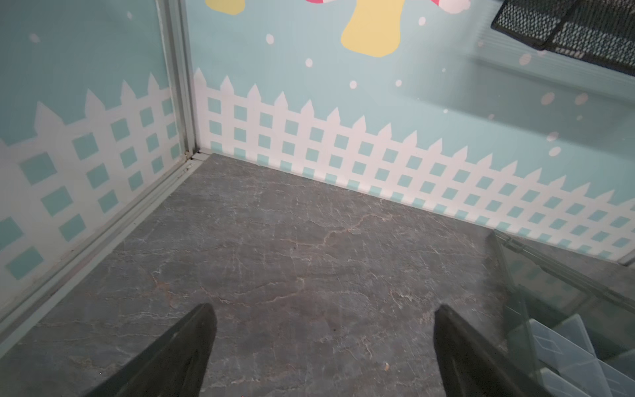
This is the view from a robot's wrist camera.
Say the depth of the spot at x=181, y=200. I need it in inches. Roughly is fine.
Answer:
Approximately 16 inches.
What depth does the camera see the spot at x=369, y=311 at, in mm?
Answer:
320 millimetres or so.
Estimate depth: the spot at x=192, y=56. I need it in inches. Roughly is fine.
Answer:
It's about 18 inches away.
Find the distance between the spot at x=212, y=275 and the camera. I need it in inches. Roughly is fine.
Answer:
Roughly 12 inches from the viewpoint.
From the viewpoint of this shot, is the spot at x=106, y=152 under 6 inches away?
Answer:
No
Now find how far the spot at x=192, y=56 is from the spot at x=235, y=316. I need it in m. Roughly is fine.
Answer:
I'd say 0.48 metres.
